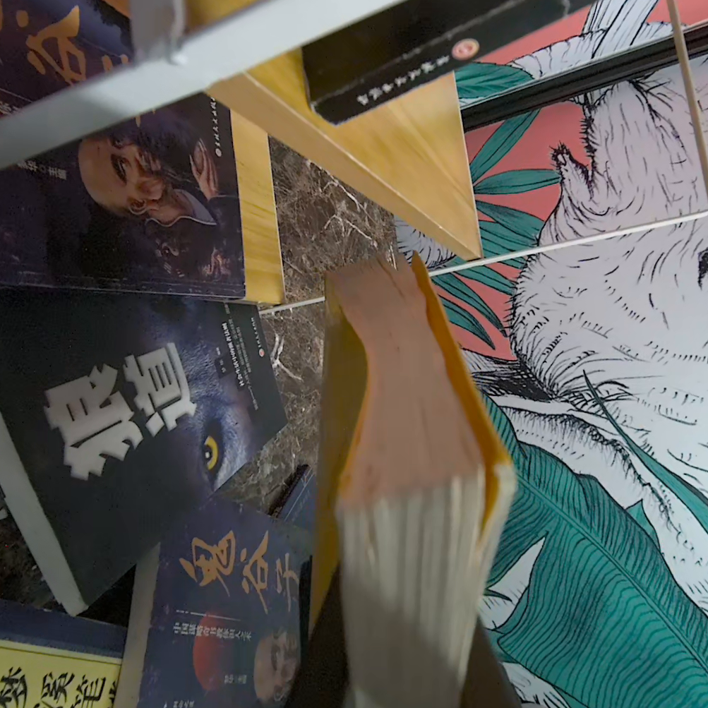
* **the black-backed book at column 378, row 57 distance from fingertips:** 4.3 inches.
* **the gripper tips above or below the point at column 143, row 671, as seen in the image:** Above.
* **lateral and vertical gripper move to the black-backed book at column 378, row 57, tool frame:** 0.1 inches to the left, 3.4 inches up.
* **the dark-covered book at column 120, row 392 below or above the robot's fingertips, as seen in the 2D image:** Above.
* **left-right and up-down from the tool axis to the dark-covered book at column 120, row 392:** 6.1 inches to the left, 3.0 inches down.
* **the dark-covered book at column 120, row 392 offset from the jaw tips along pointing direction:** 6.5 inches.
